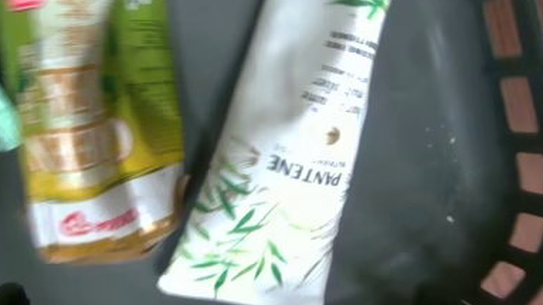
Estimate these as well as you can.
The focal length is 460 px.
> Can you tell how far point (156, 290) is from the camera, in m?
About 0.201 m
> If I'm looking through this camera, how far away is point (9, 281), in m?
About 0.179 m
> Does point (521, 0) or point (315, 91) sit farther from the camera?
Point (521, 0)
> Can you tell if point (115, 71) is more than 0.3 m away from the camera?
No
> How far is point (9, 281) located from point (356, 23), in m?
About 0.171 m
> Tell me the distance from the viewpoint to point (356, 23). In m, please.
About 0.167 m
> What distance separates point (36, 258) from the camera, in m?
About 0.181 m
